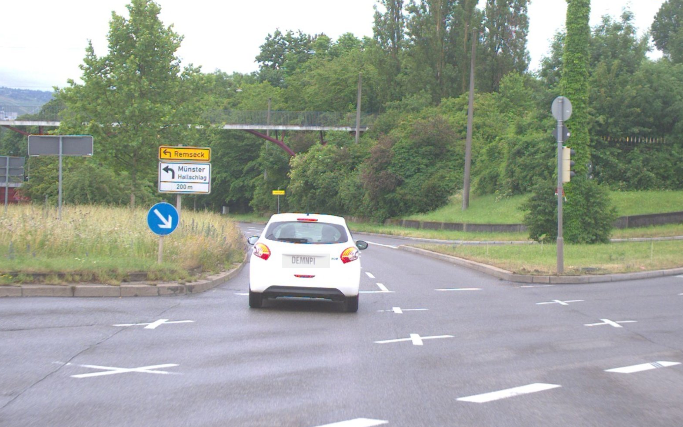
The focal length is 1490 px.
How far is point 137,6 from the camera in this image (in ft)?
217

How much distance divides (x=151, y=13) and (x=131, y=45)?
1.78 meters

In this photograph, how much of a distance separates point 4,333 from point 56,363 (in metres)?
2.83

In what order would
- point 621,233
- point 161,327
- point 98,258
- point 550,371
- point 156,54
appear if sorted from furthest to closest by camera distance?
point 156,54
point 621,233
point 98,258
point 161,327
point 550,371

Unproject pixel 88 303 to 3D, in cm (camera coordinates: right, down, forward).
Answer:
(-369, 130, 2173)

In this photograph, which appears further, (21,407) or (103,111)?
(103,111)

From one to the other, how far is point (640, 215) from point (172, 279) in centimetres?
4828

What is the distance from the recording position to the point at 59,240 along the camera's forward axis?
28.7 metres

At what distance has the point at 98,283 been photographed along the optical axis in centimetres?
2338

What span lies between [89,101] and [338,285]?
47.9m

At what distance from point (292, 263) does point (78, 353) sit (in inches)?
262

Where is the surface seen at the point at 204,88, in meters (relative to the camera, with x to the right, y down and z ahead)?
(-6.16, -5.61, 67.11)

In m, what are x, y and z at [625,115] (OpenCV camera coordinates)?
(15.07, -5.15, 79.17)

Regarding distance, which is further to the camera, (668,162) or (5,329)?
(668,162)

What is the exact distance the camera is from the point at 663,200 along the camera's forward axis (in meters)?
72.3

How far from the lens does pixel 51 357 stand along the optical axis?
1485 cm

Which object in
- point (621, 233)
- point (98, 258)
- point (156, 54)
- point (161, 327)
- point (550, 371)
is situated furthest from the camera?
point (156, 54)

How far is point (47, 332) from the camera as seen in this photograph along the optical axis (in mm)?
17119

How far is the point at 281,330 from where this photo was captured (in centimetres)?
1896

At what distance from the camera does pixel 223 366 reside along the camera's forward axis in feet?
47.6

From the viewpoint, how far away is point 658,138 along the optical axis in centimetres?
7916

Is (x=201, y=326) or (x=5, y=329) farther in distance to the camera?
(x=201, y=326)

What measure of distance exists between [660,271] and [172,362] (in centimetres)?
2588
